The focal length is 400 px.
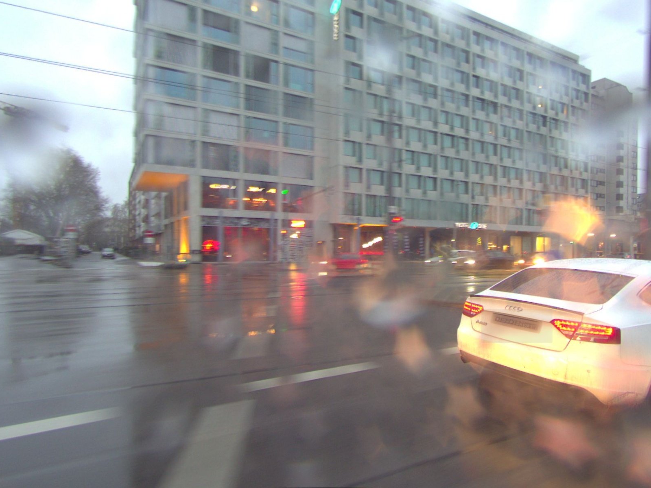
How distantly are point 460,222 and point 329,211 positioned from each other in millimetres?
19172

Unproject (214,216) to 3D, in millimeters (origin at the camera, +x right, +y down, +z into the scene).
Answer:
(-10956, -2634, 39575)

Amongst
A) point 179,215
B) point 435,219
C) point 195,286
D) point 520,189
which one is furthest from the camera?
point 435,219

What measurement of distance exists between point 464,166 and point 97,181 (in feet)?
142

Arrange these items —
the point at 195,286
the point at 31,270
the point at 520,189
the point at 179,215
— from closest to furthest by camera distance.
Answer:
1. the point at 520,189
2. the point at 31,270
3. the point at 195,286
4. the point at 179,215

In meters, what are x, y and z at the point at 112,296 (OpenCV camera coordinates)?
(-16.92, 4.01, 31.88)

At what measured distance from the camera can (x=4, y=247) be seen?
5486 centimetres

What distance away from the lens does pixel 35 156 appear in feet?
95.1

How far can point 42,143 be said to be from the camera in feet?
95.5

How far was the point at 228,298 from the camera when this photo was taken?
34.8ft

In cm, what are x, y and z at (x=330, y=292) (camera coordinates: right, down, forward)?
(17, 141, 1205)

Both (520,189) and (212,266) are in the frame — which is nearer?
(520,189)

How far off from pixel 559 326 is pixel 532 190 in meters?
12.5

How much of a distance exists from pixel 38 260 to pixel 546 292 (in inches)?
1377

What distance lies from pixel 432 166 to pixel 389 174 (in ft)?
106

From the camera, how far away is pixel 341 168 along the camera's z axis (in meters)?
44.2

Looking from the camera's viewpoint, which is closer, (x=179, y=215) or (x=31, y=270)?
(x=31, y=270)

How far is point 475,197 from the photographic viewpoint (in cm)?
5491

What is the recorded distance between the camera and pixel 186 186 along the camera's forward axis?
140ft

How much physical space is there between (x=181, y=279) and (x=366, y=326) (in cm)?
2163

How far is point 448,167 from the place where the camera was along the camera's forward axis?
52.3m

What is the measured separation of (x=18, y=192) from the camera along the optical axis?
28.6 meters

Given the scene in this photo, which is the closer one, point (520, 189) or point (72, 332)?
point (520, 189)
